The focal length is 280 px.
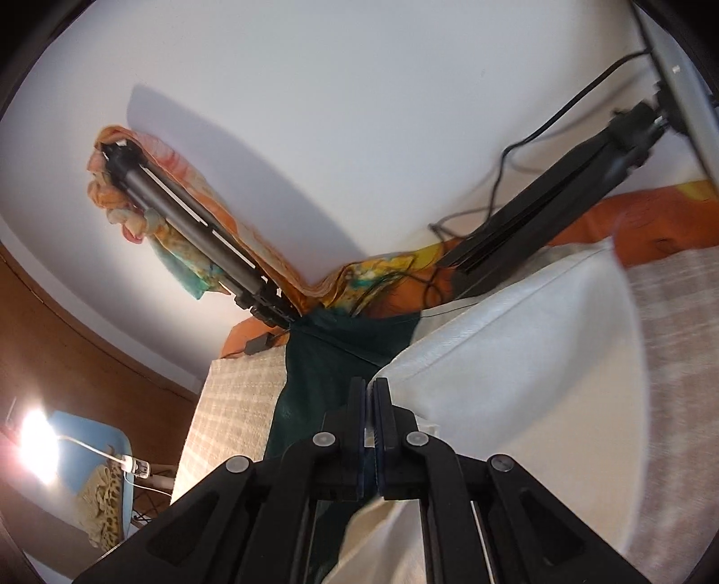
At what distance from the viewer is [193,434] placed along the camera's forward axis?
15.95 inches

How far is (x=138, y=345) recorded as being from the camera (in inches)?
42.20

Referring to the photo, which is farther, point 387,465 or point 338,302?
point 338,302

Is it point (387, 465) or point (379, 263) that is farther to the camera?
point (379, 263)

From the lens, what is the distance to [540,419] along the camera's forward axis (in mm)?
127

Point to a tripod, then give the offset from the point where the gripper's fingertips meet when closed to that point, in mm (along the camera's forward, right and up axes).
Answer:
[198,234], offset (92, -152, 103)

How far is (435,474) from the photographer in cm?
6.1

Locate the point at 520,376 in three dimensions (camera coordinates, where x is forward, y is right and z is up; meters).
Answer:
(0.146, 0.097, -0.043)

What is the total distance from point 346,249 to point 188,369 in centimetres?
128.9

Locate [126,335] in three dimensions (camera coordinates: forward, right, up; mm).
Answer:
(1023, -1179, -148)

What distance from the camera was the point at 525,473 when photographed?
57mm

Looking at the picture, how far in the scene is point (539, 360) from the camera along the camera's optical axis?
0.475 ft

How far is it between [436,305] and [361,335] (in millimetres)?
74

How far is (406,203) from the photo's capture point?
0.235 metres

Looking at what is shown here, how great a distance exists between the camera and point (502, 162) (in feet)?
0.574

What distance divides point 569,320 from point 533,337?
29mm

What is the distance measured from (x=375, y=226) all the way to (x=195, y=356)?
2.986 ft

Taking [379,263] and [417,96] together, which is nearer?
[417,96]
